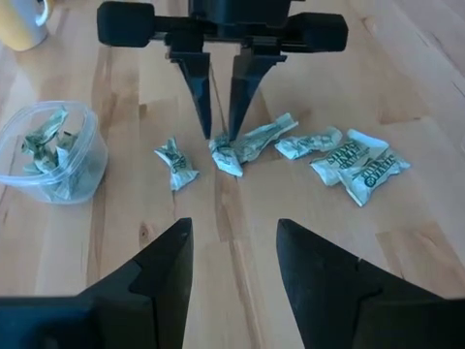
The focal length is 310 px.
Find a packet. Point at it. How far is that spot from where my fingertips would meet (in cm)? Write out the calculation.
Where the fingertips would meet: pixel (236, 232), depth: about 11.0 cm
Packet: pixel (362, 148), depth: about 25.2 cm
Ahead = object depth - fingertip depth = 25.2 - 11.0 = 14.2 cm
Right of the fingertips: about 11.5 cm
Down from the fingertips: about -4.2 cm
Distance = sqrt(ahead^2 + right^2 + down^2) = sqrt(14.2^2 + 11.5^2 + (-4.2)^2) = 18.7 cm
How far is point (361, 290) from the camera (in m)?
0.06
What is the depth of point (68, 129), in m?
0.29
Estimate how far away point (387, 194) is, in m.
0.24
